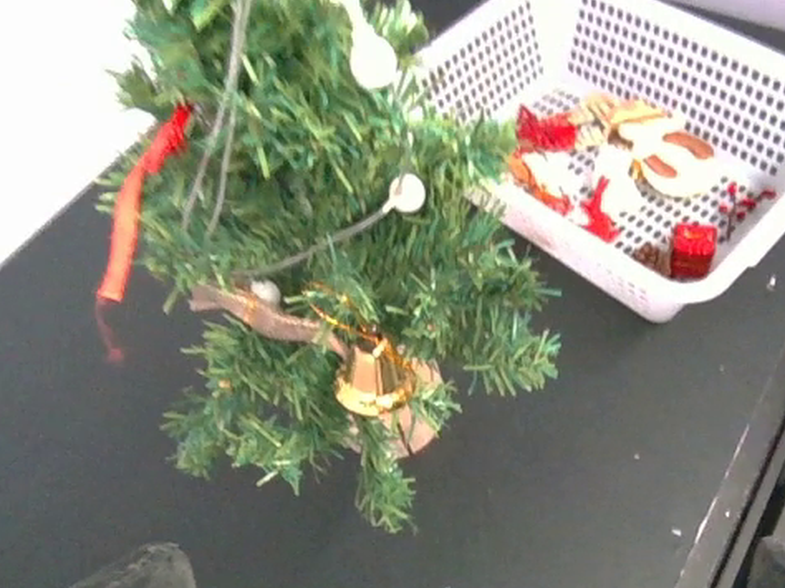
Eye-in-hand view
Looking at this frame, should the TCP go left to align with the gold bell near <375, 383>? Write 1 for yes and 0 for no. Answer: 1
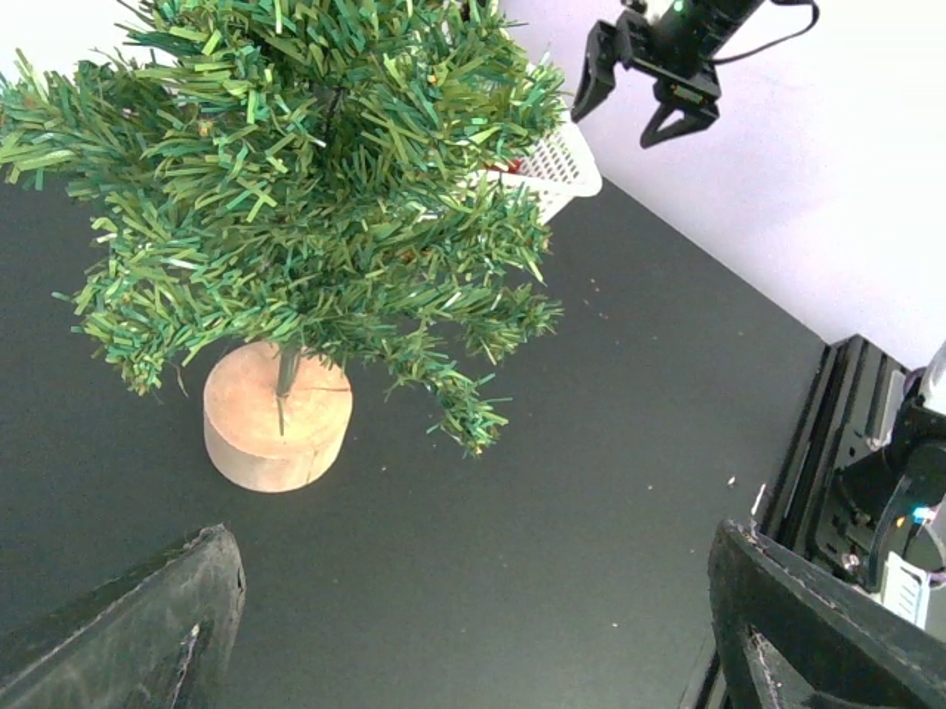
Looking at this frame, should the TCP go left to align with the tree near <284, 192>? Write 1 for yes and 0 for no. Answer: 1
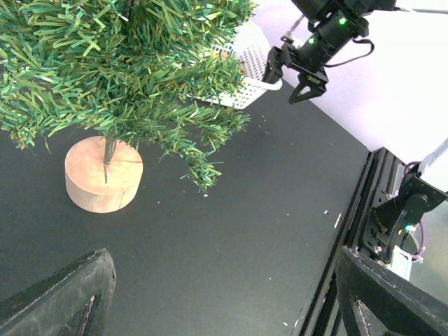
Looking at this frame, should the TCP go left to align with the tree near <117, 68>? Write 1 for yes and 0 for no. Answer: 1
